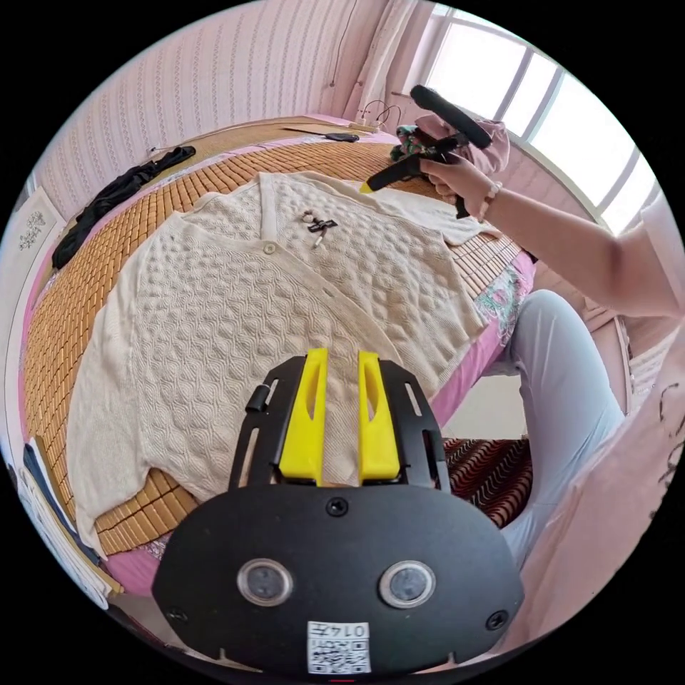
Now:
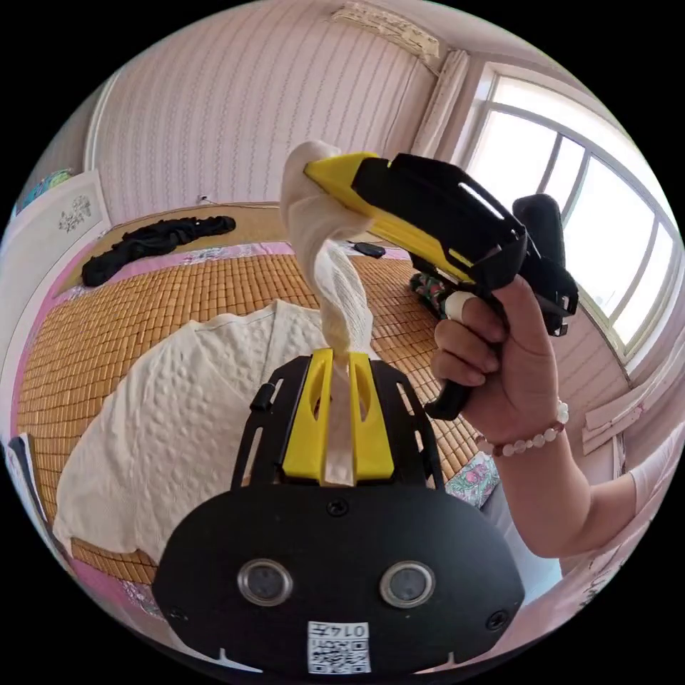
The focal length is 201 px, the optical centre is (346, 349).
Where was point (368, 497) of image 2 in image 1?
on the gripper
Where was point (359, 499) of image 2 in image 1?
on the gripper
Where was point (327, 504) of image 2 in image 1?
on the gripper
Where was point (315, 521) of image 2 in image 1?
on the gripper
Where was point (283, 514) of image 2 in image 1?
on the gripper
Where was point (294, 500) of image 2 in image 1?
on the gripper
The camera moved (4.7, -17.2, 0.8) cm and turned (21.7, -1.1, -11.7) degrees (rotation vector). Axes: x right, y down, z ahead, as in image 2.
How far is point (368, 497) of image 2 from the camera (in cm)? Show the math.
In image 1: it moves with the camera, so can't triangulate
Estimated depth: about 4.8 cm
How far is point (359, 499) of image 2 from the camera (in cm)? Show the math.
In image 1: it moves with the camera, so can't triangulate
Estimated depth: about 4.8 cm
